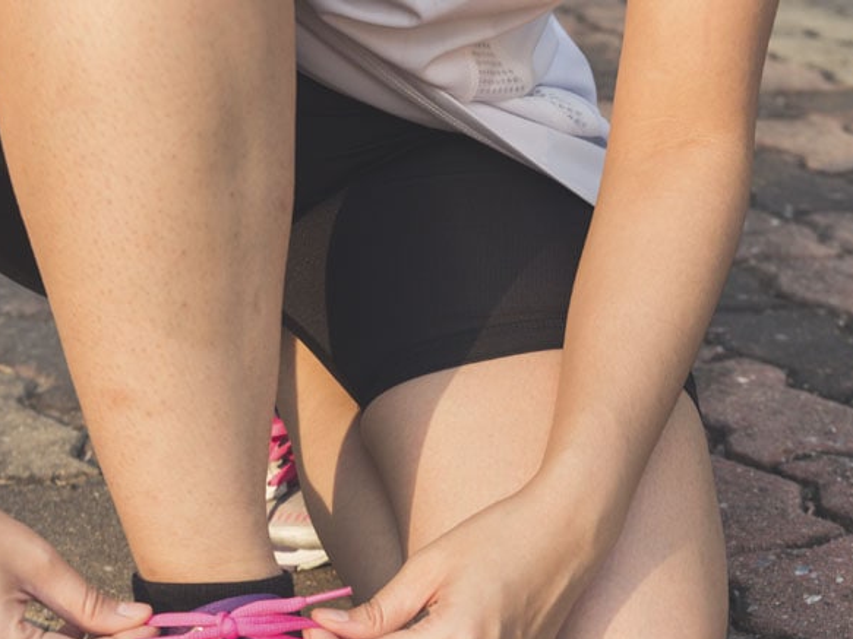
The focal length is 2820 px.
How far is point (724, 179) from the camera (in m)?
1.24
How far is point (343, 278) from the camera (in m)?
1.31
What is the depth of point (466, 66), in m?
1.31
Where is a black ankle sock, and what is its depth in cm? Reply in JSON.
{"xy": [204, 591], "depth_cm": 114.5}
